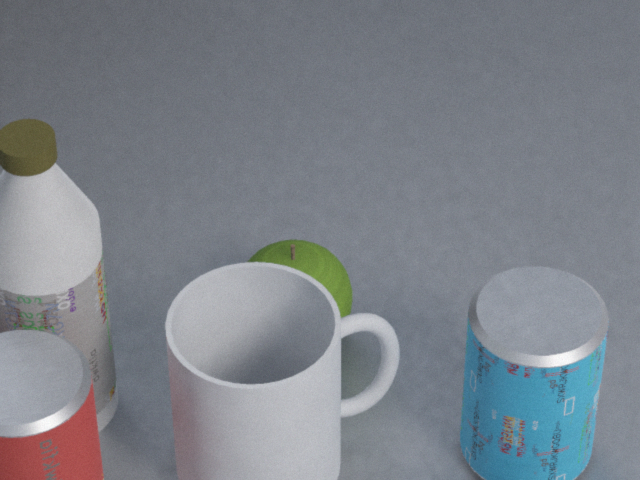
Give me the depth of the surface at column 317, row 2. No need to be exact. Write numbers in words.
one thousand four hundred sixty-six millimetres
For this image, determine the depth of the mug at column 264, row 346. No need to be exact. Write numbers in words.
one thousand one hundred fifty-eight millimetres
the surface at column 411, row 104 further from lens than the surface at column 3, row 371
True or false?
true
